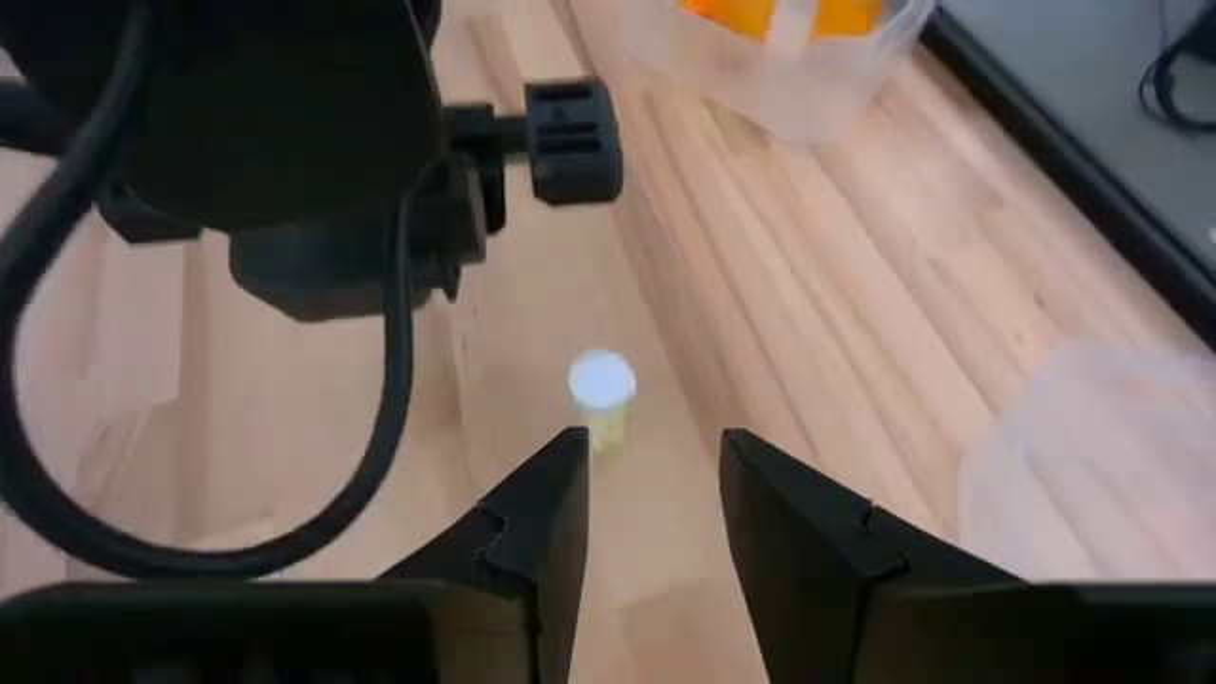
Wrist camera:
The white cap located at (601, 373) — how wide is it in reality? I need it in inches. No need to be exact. I'd put it at 1 inch.
